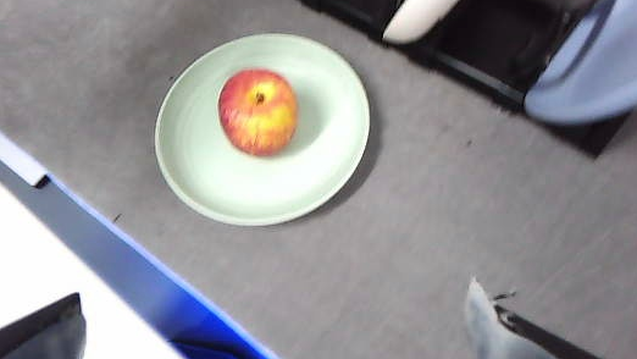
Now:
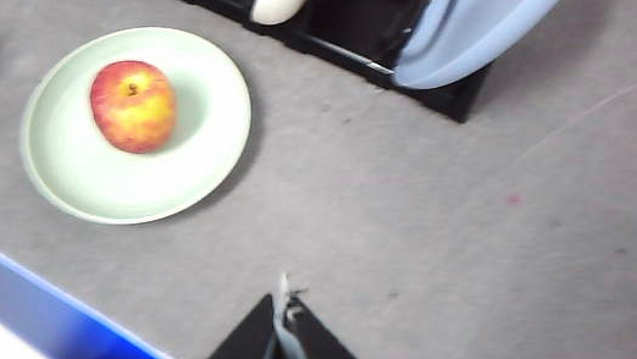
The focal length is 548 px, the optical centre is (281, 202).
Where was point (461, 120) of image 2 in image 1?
[594, 155]
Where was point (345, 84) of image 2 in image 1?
[470, 105]
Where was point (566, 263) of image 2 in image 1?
out of view
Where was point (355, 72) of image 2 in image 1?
[482, 92]
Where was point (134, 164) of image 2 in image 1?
[254, 166]
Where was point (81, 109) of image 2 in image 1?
[208, 109]
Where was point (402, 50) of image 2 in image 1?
[537, 77]
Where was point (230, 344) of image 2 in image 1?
on the gripper
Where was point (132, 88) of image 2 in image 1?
[259, 97]
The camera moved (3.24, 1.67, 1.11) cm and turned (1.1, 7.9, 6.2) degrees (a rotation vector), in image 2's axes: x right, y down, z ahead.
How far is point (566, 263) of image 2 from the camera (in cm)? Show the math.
Match in image 1: out of view, so can't triangulate
Depth by eye: about 44.3 cm
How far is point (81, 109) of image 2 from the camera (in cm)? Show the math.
Match in image 1: (208, 109)
Lens distortion: small
With the camera's turn undone = (208, 109) rotated by (-1.1, -7.9, -6.2) degrees = (120, 130)
Parallax in x = 120 - 81 = 39 px
Pixels from centre = 120 - 281 = -161 px
Depth = (focal length * move right - pixels from centre * move ahead) / parallax = (548 * 3.24 - (-161) * 1.11) / 39 = (1775.52 - (-178.71)) / 39 = 1954.23 / 39 = 50.1 cm
